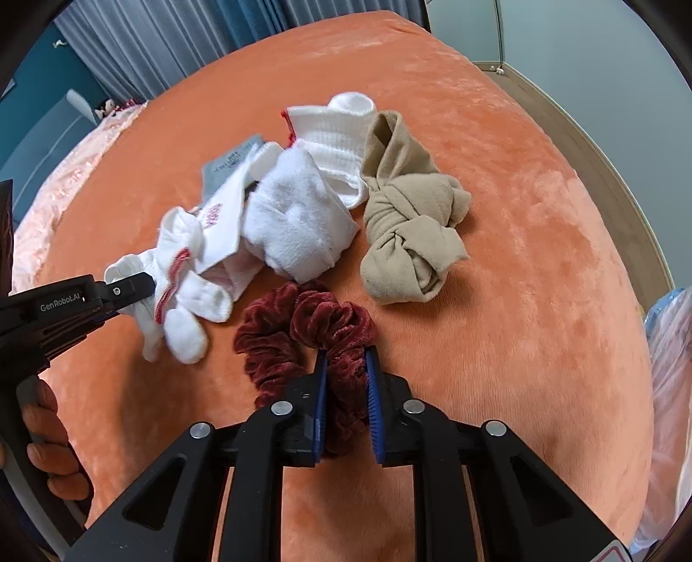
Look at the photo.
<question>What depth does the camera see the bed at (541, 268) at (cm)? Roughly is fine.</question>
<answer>Roughly 11 centimetres from the viewpoint.</answer>
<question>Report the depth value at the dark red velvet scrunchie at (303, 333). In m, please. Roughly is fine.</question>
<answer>Maybe 0.12 metres.</answer>
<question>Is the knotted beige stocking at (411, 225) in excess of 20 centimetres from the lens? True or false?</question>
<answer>False.</answer>
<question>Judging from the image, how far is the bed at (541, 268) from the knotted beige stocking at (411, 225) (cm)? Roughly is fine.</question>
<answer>roughly 8 centimetres</answer>
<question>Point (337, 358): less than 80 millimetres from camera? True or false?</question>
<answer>False.</answer>
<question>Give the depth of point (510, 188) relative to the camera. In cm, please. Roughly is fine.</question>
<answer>Depth: 14 centimetres.</answer>
